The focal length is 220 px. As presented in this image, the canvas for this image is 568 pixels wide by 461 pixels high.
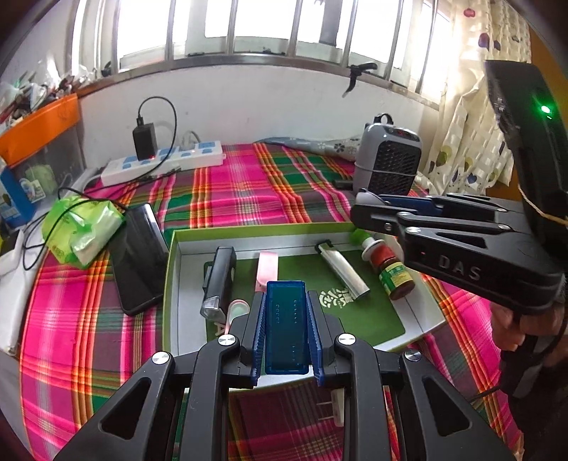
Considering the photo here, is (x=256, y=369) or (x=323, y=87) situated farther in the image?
(x=323, y=87)

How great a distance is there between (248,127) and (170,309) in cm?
44.3

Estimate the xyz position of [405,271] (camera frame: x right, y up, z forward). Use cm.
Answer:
(12.5, -3.1, 19.8)

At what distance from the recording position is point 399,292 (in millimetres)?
194

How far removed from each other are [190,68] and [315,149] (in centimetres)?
33.7

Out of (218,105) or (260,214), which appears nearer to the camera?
(260,214)

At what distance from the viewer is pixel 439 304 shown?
20.7 centimetres

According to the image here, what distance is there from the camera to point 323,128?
49.6 cm

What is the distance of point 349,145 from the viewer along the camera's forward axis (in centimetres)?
43.5

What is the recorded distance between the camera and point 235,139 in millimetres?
469

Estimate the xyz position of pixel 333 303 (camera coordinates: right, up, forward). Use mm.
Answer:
(48, -59, 198)

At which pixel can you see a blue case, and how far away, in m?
[286,330], 0.102 m

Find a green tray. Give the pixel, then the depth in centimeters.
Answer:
(373, 319), 19.0 centimeters

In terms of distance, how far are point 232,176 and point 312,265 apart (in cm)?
21.9

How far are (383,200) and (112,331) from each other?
0.267 meters

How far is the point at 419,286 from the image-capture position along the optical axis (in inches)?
7.56

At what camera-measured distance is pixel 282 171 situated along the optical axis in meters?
0.384

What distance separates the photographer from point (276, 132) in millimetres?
480
